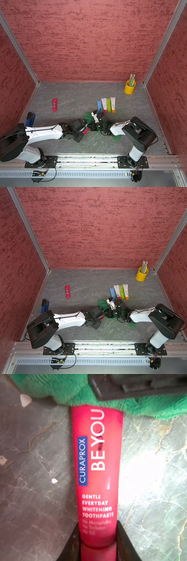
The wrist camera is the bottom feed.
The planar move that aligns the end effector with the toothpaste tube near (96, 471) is zero centimetres to the left and five centimetres up.
